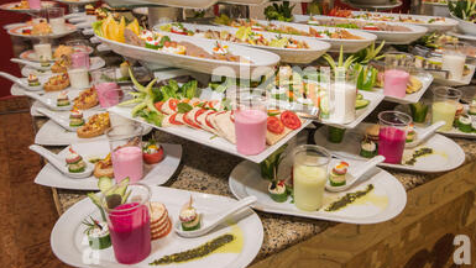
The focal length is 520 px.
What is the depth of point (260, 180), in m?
0.82
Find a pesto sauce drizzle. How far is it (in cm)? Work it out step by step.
Pixel: (195, 251)
Opposite edges: (148, 264), (235, 237)
Apparent span = √((235 - 148)² + (264 - 237)²) = 91 px
True span ≈ 12.0 cm
Depth = focal length × true span / apparent span = 520 × 12.0 / 91 = 68.6 cm
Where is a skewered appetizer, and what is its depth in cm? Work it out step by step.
Pixel: (98, 234)
Opposite edges: (89, 217), (104, 248)
Apparent span = √((104 - 89)² + (248 - 217)²) = 34 px
True span ≈ 4.5 cm
Depth = focal length × true span / apparent span = 520 × 4.5 / 34 = 68.8 cm
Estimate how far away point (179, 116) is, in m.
0.81
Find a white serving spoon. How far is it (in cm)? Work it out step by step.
Pixel: (214, 220)
Opposite edges: (178, 235), (256, 199)
Apparent span = √((256 - 178)² + (235 - 199)²) = 86 px
True span ≈ 11.7 cm
Depth = focal length × true span / apparent span = 520 × 11.7 / 86 = 70.7 cm
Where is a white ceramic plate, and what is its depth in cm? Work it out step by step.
Pixel: (165, 246)
Opposite edges: (51, 241), (261, 238)
Apparent span = √((261 - 51)² + (241 - 238)²) = 210 px
True span ≈ 27.7 cm
Depth = focal length × true span / apparent span = 520 × 27.7 / 210 = 68.6 cm
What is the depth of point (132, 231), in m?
0.64
